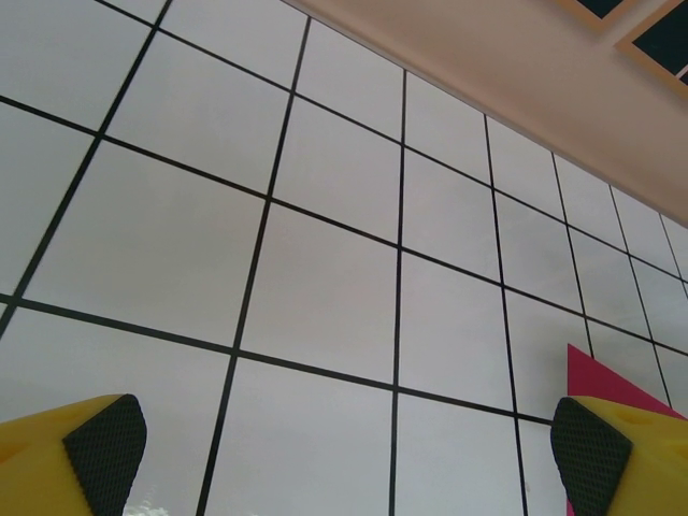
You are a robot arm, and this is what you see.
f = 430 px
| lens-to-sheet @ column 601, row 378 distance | 334 millimetres |
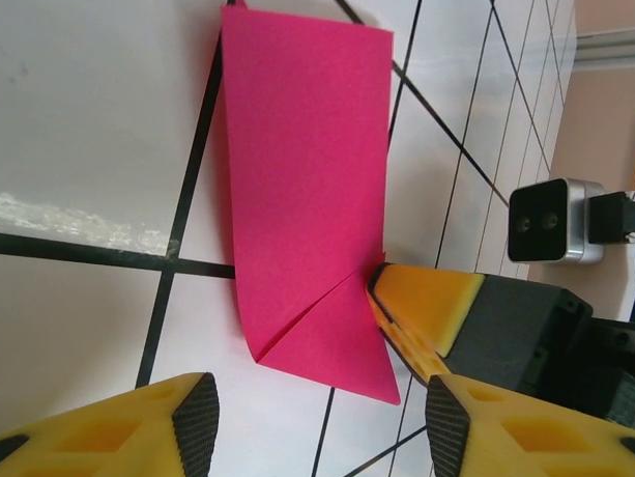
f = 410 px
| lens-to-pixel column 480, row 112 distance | 291 millimetres |
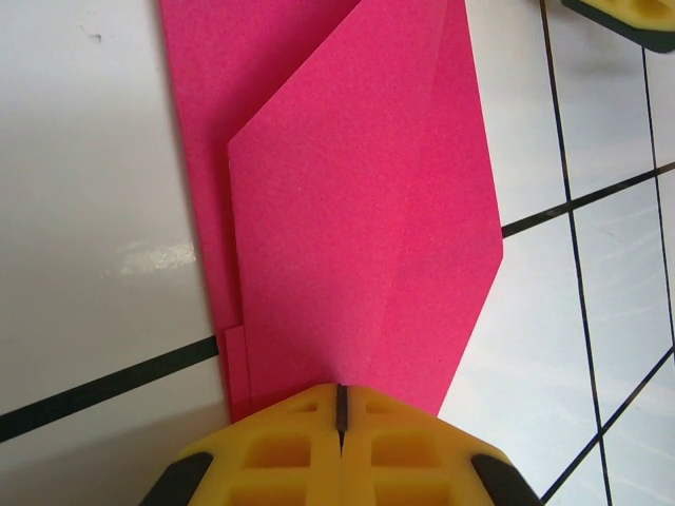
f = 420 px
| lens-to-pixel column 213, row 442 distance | 68 millimetres |
